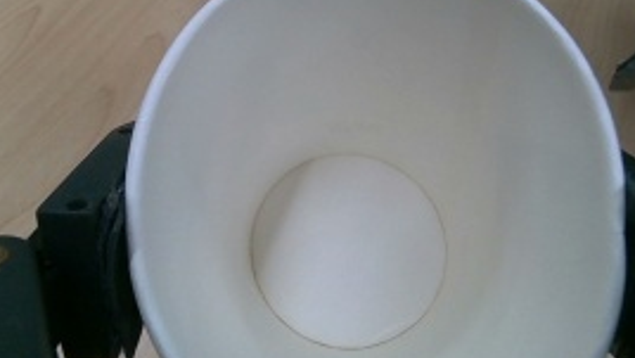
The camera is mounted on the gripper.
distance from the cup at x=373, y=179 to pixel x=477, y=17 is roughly 2.1 inches
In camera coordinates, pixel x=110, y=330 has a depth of 2.8 inches.
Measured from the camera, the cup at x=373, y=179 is 5.0 inches away.
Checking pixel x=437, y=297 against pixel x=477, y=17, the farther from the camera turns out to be pixel x=437, y=297.
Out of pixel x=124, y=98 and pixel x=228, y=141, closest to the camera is pixel x=228, y=141.
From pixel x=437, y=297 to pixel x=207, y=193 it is 2.1 inches.
